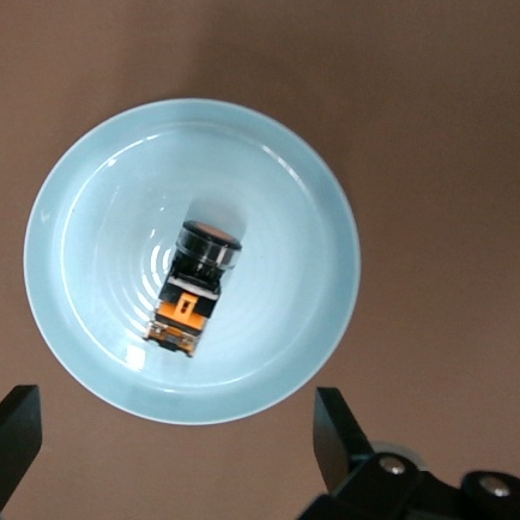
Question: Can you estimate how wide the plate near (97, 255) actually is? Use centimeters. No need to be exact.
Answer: I'd estimate 18 centimeters.

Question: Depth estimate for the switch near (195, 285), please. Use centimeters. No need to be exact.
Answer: Depth: 24 centimeters.

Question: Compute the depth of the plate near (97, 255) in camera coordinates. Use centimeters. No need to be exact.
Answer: 27 centimeters from the camera.

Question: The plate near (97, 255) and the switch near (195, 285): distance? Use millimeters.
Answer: Straight line: 66 millimeters.

